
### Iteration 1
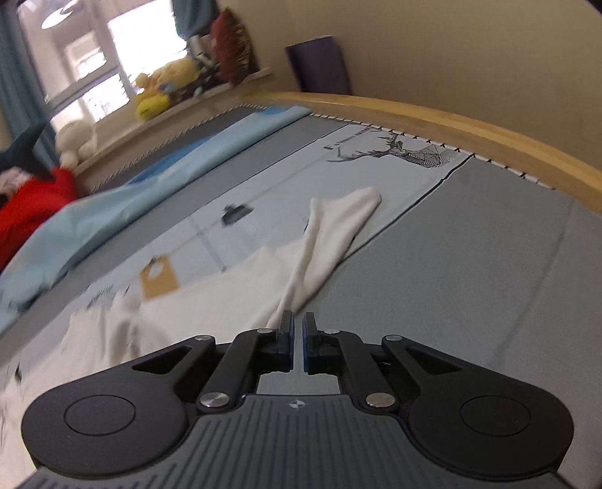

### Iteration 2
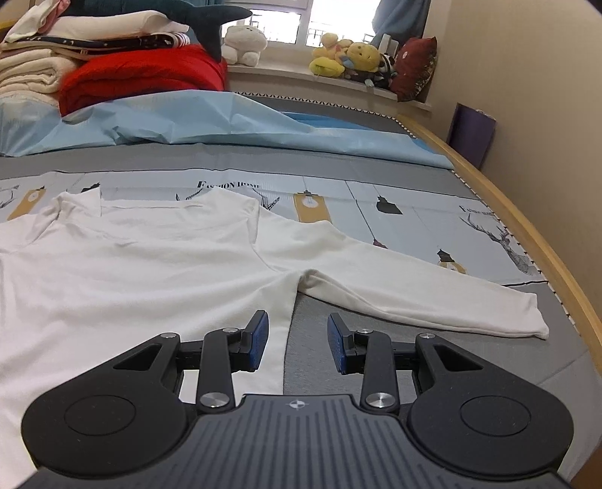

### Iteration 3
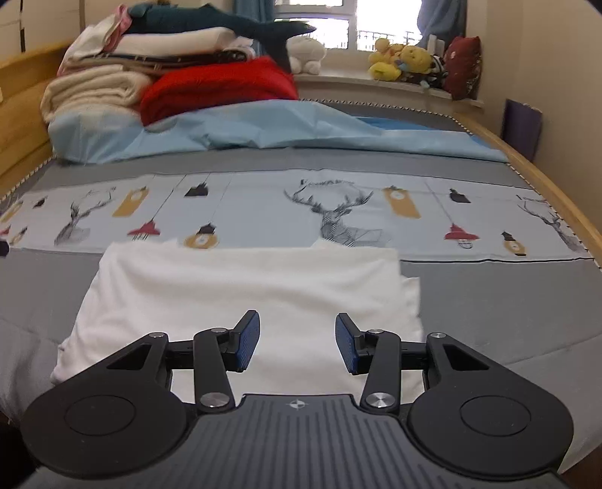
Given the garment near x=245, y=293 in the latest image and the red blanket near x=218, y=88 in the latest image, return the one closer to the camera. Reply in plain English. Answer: Between the garment near x=245, y=293 in the latest image and the red blanket near x=218, y=88 in the latest image, the lens is nearest to the garment.
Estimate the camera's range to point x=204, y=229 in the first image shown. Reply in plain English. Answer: Point x=204, y=229 in the first image shown is at a depth of 18.2 inches.
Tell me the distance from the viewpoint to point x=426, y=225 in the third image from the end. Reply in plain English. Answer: The range from the camera to point x=426, y=225 in the third image from the end is 12.7 inches.
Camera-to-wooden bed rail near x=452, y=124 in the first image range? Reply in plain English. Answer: The camera depth at the wooden bed rail near x=452, y=124 in the first image is 16.3 inches.
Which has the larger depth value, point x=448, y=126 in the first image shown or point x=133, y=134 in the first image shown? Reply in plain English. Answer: Of point x=448, y=126 in the first image shown and point x=133, y=134 in the first image shown, the one farther from the camera is point x=133, y=134 in the first image shown.
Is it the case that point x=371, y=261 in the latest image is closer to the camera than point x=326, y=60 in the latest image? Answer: yes
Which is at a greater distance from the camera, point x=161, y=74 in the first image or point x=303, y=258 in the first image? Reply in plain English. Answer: For point x=161, y=74 in the first image versus point x=303, y=258 in the first image, the deeper object is point x=161, y=74 in the first image.
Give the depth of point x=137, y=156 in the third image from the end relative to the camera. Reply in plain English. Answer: By my estimate, point x=137, y=156 in the third image from the end is 41.4 inches from the camera.
